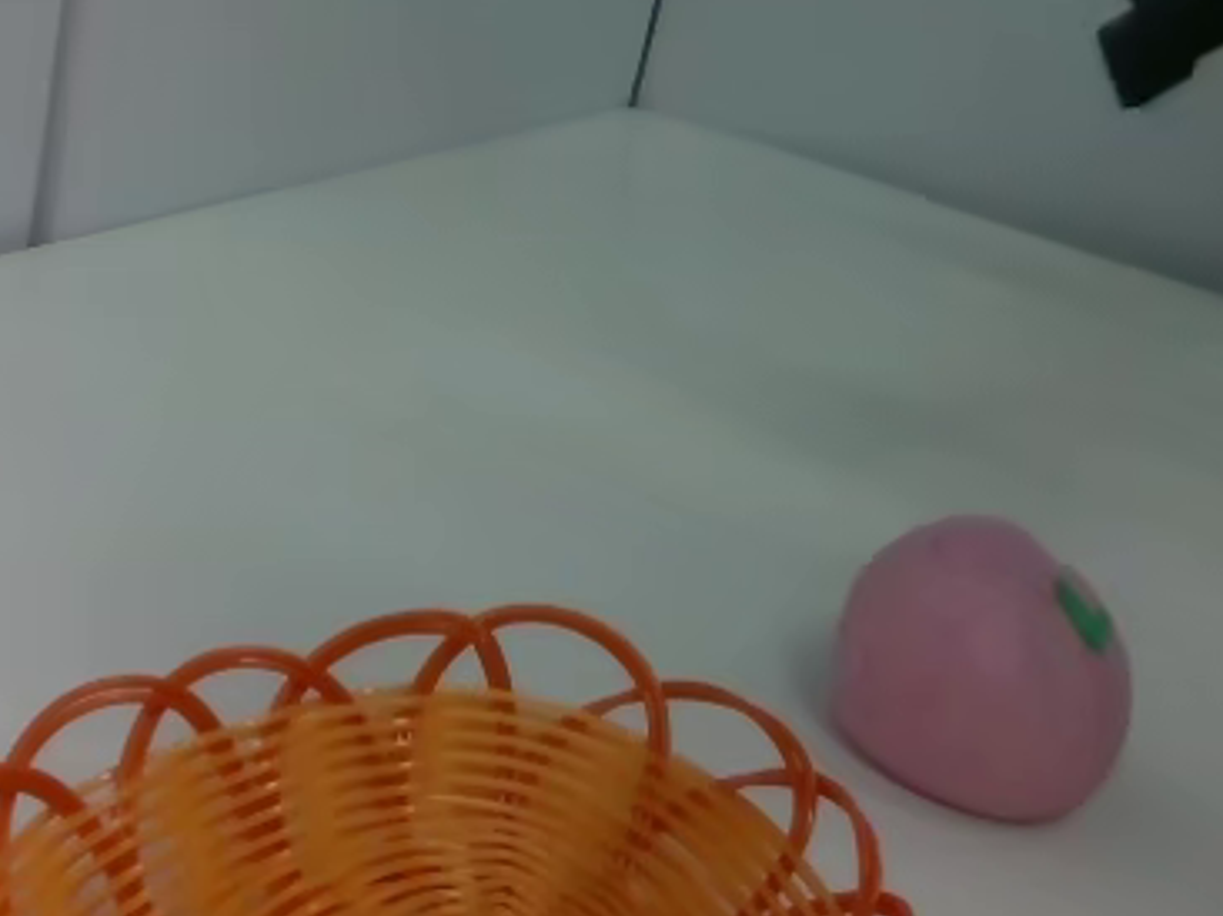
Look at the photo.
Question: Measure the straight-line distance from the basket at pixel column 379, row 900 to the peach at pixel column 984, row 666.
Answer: 14.2 cm

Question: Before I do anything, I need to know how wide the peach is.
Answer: 6.2 cm

